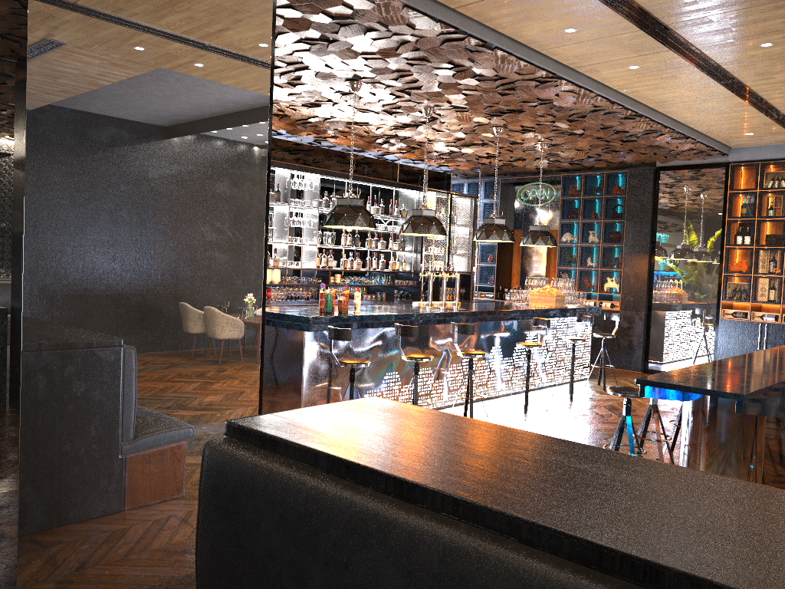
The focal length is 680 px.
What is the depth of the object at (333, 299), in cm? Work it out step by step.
Edges: (334, 287), (330, 311)
Actual size ≈ 26.0 cm
Size in the image = √((334 - 330)² + (311 - 287)²) = 24 px
Depth = focal length × actual size / size in the image = 680 × 26.0 / 24 = 736.7 cm
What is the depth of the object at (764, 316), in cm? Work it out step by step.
Edges: (751, 315), (780, 317)
Actual size ≈ 44.7 cm
Size in the image = √((780 - 751)² + (317 - 315)²) = 29 px
Depth = focal length × actual size / size in the image = 680 × 44.7 / 29 = 1048.1 cm
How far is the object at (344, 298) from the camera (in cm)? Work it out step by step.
Edges: (345, 285), (342, 314)
Actual size ≈ 30.4 cm
Size in the image = √((345 - 342)² + (314 - 285)²) = 29 px
Depth = focal length × actual size / size in the image = 680 × 30.4 / 29 = 712.8 cm
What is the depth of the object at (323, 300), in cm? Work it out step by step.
Edges: (323, 282), (323, 314)
Actual size ≈ 33.5 cm
Size in the image = 314 - 282 = 32 px
Depth = focal length × actual size / size in the image = 680 × 33.5 / 32 = 711.9 cm
